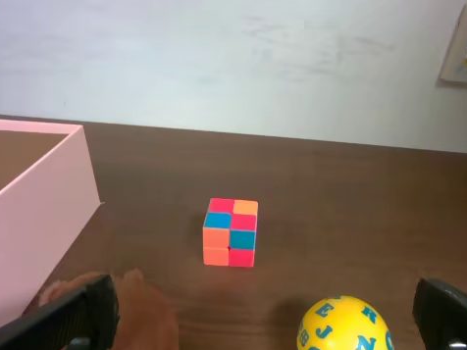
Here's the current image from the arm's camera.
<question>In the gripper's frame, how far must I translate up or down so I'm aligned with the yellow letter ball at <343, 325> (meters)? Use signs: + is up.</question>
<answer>-0.104</answer>
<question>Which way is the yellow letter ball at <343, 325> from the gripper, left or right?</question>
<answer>right</answer>
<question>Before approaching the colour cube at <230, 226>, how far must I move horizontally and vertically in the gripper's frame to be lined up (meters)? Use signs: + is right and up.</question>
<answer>[-0.039, -0.101]</answer>
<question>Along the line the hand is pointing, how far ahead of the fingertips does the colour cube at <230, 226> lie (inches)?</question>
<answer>7.3</answer>
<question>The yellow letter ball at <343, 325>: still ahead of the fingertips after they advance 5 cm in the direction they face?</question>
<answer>Yes.</answer>
